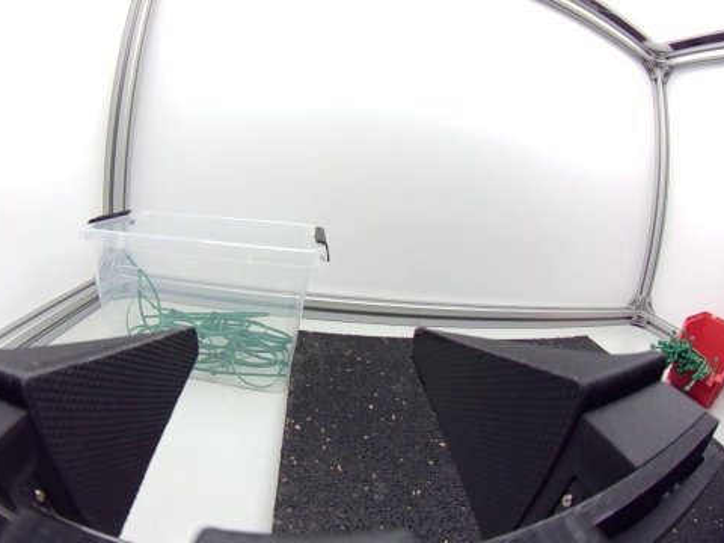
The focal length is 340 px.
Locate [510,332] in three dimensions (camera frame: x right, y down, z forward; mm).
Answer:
(309, 128, 653)

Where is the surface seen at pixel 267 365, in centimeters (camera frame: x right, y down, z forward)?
(-10.2, 10.6, 36.0)

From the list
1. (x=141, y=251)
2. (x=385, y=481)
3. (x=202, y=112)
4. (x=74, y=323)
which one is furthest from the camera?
(x=202, y=112)

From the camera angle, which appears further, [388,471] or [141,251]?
[141,251]

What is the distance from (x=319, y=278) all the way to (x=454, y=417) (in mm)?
567

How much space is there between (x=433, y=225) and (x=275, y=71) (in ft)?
1.35

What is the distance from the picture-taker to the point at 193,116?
0.53 metres

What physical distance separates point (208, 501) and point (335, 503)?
0.10 metres

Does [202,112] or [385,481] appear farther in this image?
[202,112]

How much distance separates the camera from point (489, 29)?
550 mm

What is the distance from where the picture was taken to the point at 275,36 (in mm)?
506

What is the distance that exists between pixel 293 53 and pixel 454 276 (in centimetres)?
53.0

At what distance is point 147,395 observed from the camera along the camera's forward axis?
0.07 metres

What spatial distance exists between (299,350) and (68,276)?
404mm

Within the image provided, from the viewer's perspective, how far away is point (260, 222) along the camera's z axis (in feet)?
1.54

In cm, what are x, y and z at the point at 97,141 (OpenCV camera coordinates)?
(-45.6, -22.6, 43.3)

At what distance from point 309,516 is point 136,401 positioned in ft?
0.68

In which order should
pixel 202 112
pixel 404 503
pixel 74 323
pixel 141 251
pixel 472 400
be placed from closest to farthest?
pixel 472 400
pixel 404 503
pixel 141 251
pixel 74 323
pixel 202 112

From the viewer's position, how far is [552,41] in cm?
57.1

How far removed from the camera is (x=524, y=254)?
2.262 feet

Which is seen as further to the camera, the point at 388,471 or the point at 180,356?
the point at 388,471

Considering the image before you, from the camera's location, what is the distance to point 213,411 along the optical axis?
313mm

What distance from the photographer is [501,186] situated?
642 millimetres
